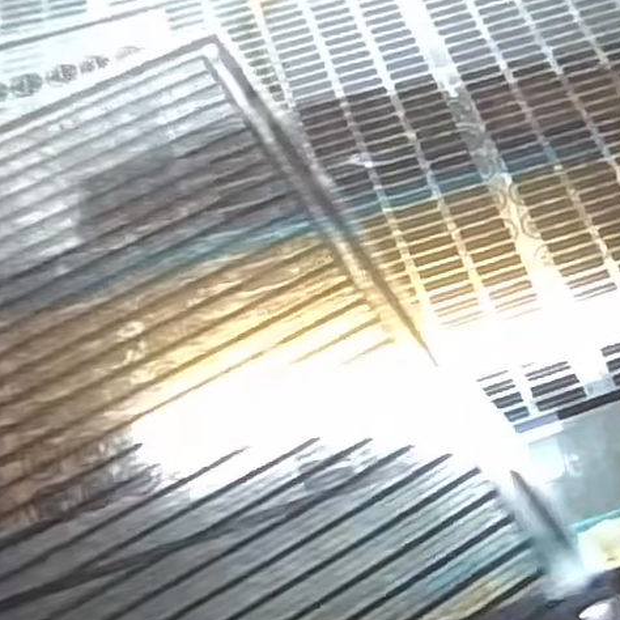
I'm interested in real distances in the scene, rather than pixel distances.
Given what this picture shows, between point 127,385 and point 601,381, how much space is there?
208mm

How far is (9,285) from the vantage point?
0.43 meters

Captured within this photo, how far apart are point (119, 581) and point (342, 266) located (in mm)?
168

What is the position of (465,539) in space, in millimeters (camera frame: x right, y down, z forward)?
(61, 90, 316)

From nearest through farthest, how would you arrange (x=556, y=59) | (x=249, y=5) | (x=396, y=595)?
(x=396, y=595)
(x=556, y=59)
(x=249, y=5)

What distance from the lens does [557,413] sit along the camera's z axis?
13.47 inches

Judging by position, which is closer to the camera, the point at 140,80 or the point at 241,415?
the point at 241,415

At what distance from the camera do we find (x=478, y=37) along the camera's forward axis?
466 mm

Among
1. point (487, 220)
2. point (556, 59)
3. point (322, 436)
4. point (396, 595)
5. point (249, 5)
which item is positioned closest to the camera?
point (396, 595)

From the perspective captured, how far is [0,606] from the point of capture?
34.5cm

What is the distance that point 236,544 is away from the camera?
0.34m

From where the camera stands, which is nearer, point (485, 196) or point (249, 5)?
point (485, 196)

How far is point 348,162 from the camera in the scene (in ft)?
1.41

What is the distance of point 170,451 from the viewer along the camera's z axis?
1.186 feet

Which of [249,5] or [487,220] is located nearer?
[487,220]

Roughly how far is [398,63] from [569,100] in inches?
3.77

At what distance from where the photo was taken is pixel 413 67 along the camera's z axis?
46.1 cm

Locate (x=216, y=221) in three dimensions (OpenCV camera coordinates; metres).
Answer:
(-0.044, -0.042, 0.425)

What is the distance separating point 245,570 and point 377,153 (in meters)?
0.22

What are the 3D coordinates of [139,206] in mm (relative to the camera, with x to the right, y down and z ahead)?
(-83, -51, 441)

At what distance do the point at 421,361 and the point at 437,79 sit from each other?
0.17m

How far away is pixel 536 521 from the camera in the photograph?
30.9 centimetres

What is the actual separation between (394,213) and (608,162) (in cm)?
11.1
